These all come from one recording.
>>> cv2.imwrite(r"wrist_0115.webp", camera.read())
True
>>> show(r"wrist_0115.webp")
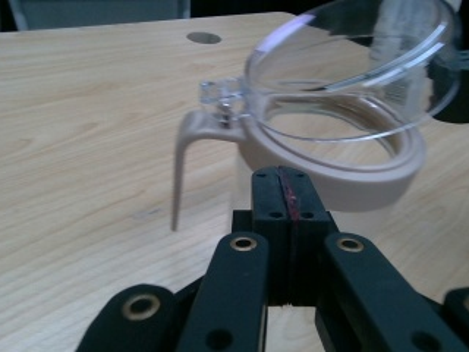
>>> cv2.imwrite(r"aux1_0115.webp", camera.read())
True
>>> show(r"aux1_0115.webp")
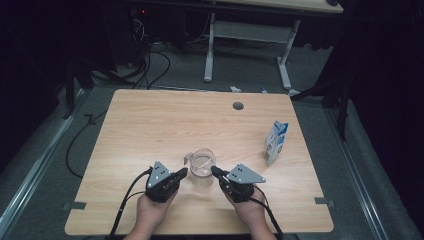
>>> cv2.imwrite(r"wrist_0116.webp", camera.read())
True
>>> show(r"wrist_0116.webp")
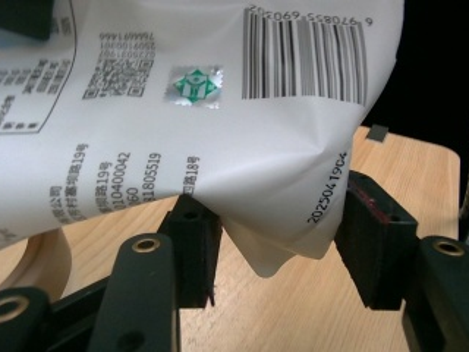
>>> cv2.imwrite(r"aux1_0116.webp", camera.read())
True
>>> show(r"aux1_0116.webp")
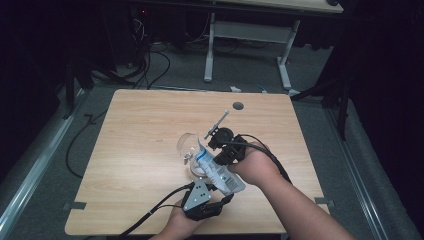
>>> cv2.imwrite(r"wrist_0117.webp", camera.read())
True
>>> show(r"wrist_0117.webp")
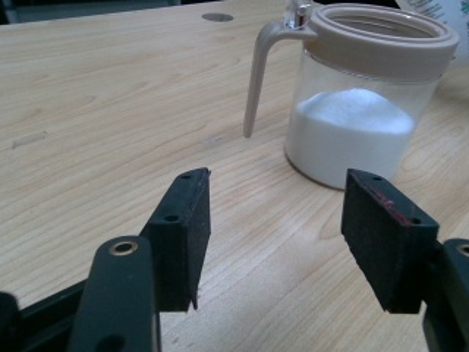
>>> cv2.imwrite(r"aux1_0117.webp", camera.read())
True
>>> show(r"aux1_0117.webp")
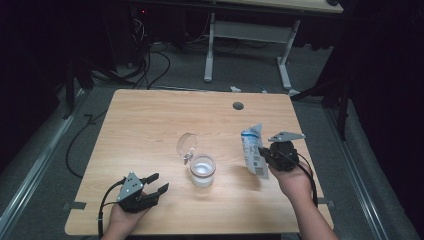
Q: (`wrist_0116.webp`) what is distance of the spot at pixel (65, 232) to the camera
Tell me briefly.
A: Somewhere near 31 cm.
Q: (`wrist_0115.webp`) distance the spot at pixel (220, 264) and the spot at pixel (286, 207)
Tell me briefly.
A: Roughly 3 cm.
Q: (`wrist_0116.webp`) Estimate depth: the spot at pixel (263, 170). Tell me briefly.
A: The spot at pixel (263, 170) sits about 8 cm away.
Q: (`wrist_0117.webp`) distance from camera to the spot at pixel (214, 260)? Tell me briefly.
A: 22 cm.
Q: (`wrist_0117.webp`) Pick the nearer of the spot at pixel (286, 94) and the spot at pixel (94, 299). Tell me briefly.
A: Going with the spot at pixel (94, 299).
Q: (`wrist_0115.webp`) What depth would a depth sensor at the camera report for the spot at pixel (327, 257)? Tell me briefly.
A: 7 cm, roughly.
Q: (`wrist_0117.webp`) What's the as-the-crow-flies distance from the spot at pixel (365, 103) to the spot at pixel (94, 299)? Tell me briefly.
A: I'd say 23 cm.
